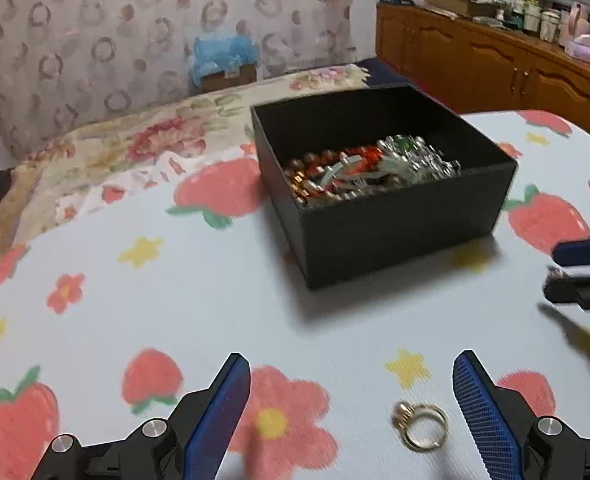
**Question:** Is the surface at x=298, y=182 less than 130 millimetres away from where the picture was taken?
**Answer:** nope

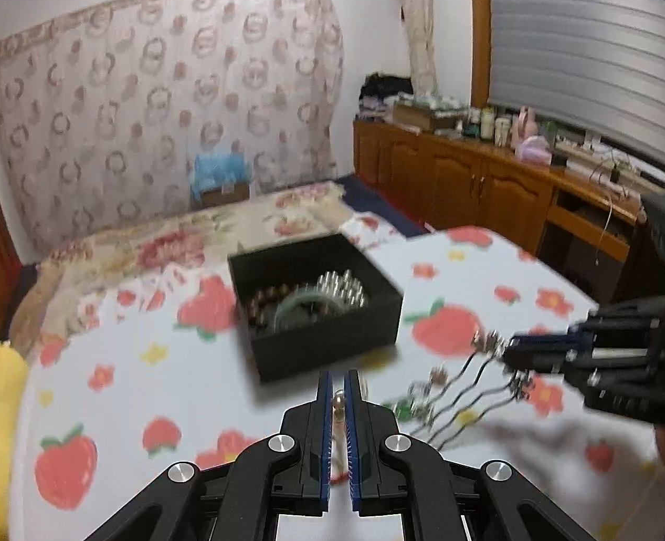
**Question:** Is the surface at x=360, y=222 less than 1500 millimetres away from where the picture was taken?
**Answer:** yep

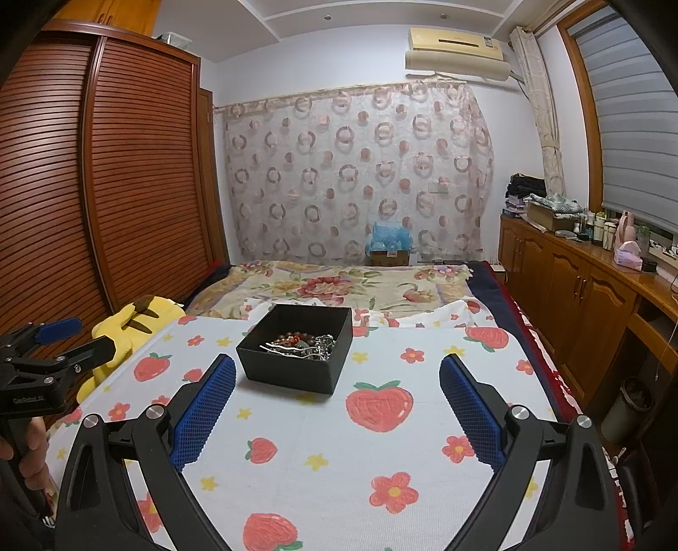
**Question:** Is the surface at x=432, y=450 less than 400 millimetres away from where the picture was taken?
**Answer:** yep

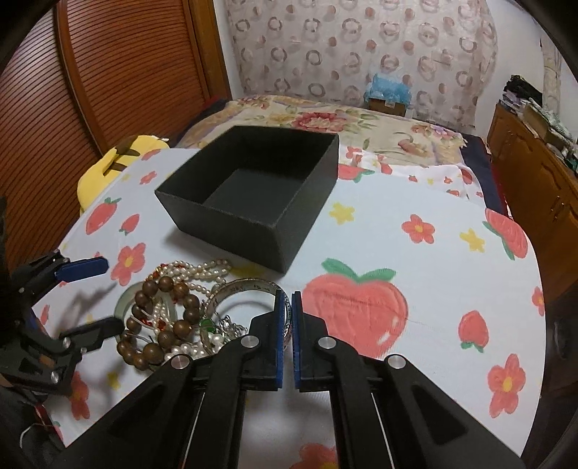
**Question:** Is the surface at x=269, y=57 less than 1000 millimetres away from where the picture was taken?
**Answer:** nope

